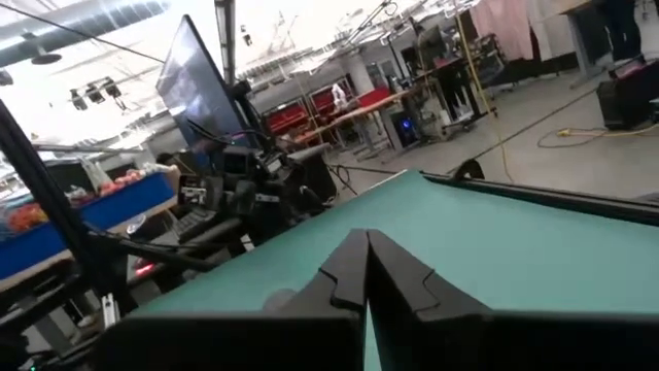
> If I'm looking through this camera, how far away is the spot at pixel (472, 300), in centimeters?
about 6.1 cm
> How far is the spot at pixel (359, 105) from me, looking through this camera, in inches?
about 139.1 in
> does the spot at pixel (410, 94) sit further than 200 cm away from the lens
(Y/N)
Y
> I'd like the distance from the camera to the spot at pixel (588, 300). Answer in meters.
about 0.304 m
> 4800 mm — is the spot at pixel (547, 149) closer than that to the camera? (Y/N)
Y
